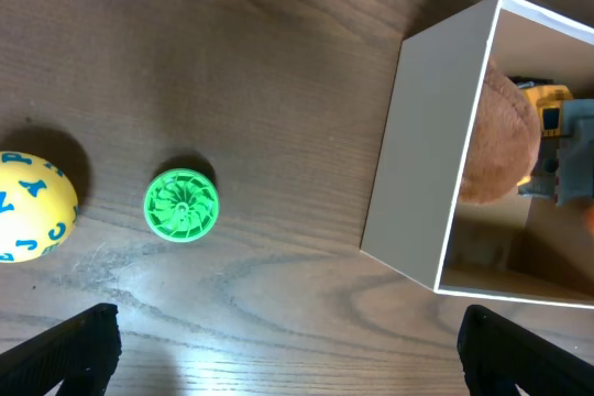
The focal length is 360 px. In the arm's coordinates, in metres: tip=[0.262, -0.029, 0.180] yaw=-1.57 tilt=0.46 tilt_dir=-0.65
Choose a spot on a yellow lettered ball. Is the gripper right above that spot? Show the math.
Yellow lettered ball: pixel (7, 207)
Where the gripper would land: (214, 224)
Error right in the image ≈ -0.112 m
Error up in the image ≈ 0.019 m
Image right, in the arm's axes = (cos(yaw), sin(yaw)) = (cos(-1.57), sin(-1.57)) = (0.001, -1.000)
Image up, in the arm's axes = (-sin(yaw), cos(yaw)) = (1.000, 0.001)
Move = error right × image right + error up × image up = -0.112 × (0.001, -1.000) + 0.019 × (1.000, 0.001) = (0.019, 0.112) m
Target = tip + move = (0.262, -0.029) + (0.019, 0.112) = (0.281, 0.083) m
Distance to move = √(0.019² + 0.112²) = 0.114 m
Lined up (within 0.02 m)? 0.114 ≥ 0.02, so no
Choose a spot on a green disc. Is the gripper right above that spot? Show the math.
Green disc: pixel (179, 207)
Where the gripper would land: (214, 224)
Error right in the image ≈ -0.024 m
Error up in the image ≈ 0.013 m
Image right, in the arm's axes = (cos(yaw), sin(yaw)) = (cos(-1.57), sin(-1.57)) = (0.001, -1.000)
Image up, in the arm's axes = (-sin(yaw), cos(yaw)) = (1.000, 0.001)
Move = error right × image right + error up × image up = -0.024 × (0.001, -1.000) + 0.013 × (1.000, 0.001) = (0.013, 0.024) m
Target = tip + move = (0.262, -0.029) + (0.013, 0.024) = (0.275, -0.005) m
Distance to move = √(0.013² + 0.024²) = 0.027 m
Lined up (within 0.02 m)? 0.027 ≥ 0.02, so no
